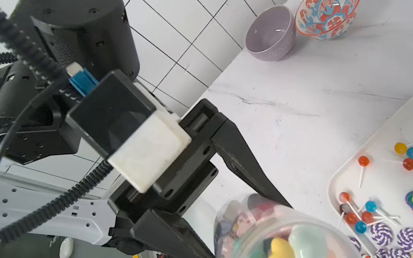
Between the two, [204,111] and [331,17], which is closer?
[204,111]

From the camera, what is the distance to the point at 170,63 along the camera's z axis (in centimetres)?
68.2

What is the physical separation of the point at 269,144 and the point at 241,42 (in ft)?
1.079

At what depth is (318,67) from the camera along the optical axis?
484mm

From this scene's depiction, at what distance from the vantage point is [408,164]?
314 mm

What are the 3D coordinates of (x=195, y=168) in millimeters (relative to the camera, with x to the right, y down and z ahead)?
(-7, 28, 201)

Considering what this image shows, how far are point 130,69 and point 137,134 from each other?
0.358ft

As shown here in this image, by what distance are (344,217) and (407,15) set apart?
0.327 m

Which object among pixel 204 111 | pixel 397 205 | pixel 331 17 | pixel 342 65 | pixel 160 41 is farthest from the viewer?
pixel 160 41

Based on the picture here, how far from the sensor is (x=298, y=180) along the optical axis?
42.6 centimetres

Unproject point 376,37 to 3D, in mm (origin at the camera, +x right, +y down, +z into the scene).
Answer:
(297, -149, 423)

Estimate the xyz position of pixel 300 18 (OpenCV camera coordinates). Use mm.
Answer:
(189, -205, 503)

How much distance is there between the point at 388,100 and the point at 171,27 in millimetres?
481

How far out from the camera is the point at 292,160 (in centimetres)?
44.8

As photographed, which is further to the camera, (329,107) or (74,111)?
(329,107)

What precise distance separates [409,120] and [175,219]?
1.133 ft

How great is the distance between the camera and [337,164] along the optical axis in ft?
1.279

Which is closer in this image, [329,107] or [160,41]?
[329,107]

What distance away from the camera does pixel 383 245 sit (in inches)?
12.13

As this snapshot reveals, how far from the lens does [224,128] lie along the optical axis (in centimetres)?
19.4

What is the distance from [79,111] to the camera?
0.120 m

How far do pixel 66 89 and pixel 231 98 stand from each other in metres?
0.521

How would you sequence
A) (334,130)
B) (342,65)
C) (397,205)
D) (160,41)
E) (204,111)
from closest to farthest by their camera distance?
(204,111), (397,205), (334,130), (342,65), (160,41)
